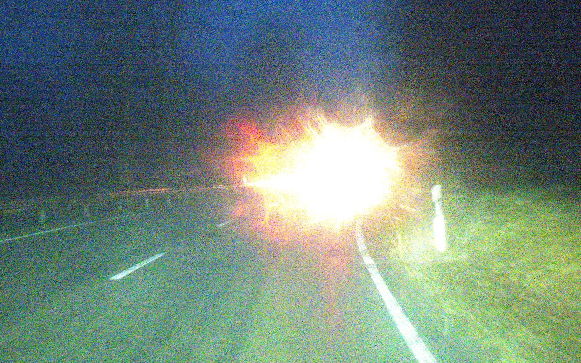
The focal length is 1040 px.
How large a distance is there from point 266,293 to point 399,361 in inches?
164

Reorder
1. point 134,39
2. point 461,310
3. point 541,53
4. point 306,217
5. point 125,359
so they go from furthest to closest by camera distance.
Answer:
point 134,39
point 306,217
point 541,53
point 461,310
point 125,359

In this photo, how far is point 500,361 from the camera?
7439mm

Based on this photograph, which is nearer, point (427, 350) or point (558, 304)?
point (427, 350)

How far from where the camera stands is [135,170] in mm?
46549

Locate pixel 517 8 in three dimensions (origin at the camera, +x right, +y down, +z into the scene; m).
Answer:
(6.53, -4.78, 29.53)

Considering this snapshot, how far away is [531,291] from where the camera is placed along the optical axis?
1099 centimetres

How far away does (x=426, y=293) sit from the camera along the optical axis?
1156 cm

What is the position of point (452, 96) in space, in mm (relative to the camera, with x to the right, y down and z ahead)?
(7560, -3744, 47750)

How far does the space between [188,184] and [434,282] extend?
160 feet

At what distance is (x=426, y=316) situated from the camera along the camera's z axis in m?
10.5

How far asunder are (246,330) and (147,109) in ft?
124

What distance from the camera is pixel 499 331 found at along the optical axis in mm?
8599

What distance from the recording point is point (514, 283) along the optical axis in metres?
11.4

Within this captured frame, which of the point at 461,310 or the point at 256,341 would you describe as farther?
the point at 461,310

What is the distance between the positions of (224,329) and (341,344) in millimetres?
1258

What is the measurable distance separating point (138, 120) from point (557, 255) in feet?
120

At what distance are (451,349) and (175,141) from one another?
52.2 m

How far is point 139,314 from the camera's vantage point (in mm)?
10603

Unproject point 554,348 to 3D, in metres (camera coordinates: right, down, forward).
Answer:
(2.02, 1.29, 7.89)

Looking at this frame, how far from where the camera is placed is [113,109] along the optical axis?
46.5 m

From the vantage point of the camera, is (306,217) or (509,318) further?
(306,217)

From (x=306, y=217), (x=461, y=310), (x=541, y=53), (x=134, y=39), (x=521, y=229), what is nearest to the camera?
(x=461, y=310)
